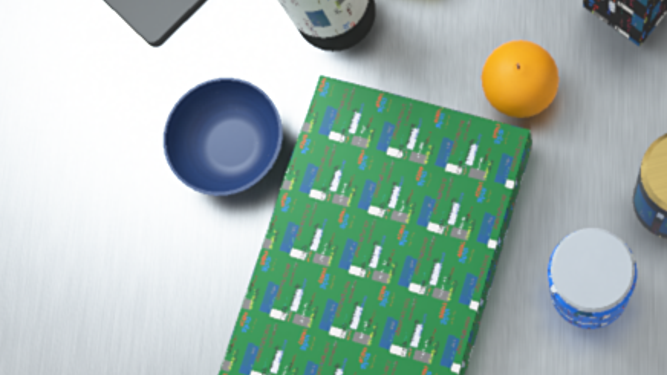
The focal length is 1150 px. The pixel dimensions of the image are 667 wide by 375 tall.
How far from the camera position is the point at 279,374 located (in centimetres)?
94.2

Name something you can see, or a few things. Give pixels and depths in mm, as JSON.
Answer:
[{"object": "jar", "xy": [591, 277], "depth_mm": 828}, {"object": "box", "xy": [374, 276], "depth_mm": 942}]

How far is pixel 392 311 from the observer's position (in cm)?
93.3

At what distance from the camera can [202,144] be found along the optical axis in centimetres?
104.7

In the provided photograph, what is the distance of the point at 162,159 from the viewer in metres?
1.06

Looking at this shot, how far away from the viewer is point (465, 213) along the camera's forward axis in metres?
0.94

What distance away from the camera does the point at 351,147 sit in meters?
0.97

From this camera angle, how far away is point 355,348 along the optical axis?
36.74 inches

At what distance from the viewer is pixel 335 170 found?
0.97 metres
